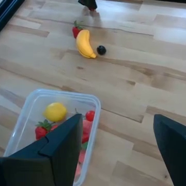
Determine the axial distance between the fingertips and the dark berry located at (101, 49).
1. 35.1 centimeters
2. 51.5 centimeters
1.
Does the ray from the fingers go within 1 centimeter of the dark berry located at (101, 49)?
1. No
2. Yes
1.
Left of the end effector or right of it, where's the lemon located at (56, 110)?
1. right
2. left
2.
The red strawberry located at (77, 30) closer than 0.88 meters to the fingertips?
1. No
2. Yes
2.
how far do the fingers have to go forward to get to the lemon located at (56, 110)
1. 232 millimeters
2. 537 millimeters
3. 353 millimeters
1.
